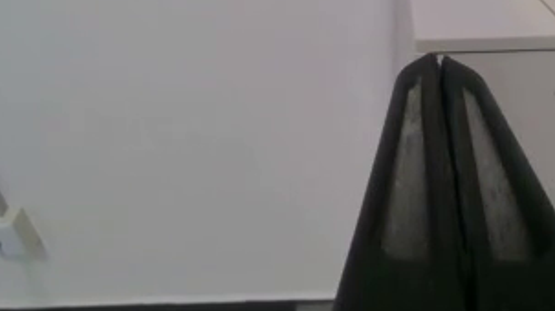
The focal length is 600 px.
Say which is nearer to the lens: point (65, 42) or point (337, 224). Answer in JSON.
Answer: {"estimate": "point (65, 42)"}
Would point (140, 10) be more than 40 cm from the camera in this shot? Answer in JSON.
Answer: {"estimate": true}
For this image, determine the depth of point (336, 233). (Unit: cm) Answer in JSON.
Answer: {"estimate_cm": 78.0}
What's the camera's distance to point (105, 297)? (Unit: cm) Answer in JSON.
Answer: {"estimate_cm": 90.9}
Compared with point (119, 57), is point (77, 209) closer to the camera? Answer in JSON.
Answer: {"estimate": false}
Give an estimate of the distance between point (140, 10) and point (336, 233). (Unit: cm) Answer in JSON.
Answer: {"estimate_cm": 36.5}
